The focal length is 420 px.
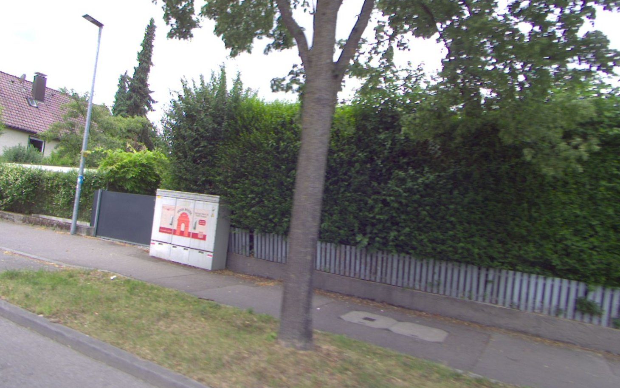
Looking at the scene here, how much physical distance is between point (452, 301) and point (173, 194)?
651cm

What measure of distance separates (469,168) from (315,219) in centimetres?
415

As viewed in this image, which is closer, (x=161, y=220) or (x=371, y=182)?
(x=371, y=182)

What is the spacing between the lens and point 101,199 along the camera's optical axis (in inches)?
481

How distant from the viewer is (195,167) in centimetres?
1012

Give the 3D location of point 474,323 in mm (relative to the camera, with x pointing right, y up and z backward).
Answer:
(2770, -2104, -7111)

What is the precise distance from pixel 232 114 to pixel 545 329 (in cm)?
715

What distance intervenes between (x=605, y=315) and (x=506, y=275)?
1.38 metres

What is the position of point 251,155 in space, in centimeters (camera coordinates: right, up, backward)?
(-128, 78, -902)

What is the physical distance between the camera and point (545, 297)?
692 centimetres

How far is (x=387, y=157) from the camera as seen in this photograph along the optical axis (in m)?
8.05

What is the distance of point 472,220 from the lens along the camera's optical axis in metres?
7.14

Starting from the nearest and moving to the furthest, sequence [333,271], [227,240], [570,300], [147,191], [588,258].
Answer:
[588,258] → [570,300] → [333,271] → [227,240] → [147,191]

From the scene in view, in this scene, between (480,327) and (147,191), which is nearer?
(480,327)

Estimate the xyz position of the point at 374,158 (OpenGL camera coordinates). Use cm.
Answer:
(125, 66, -834)

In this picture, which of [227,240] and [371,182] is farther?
[227,240]

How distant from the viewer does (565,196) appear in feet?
21.6

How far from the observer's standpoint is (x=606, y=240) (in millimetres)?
6357

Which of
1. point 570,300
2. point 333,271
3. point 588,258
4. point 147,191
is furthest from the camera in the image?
point 147,191

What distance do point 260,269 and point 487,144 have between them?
16.6 ft

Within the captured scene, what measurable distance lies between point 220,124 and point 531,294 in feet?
23.2

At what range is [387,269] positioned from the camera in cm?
834

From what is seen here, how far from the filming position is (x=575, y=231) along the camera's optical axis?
6.55 metres
